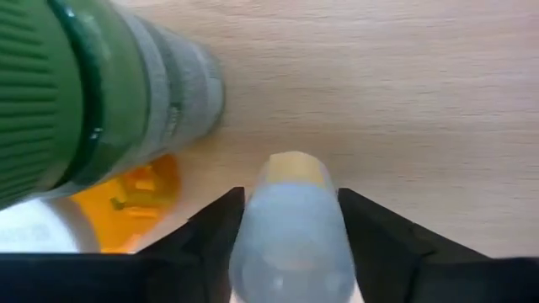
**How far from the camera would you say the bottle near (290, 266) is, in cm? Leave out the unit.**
6.8

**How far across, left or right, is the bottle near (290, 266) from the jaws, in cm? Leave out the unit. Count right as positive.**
-0.5

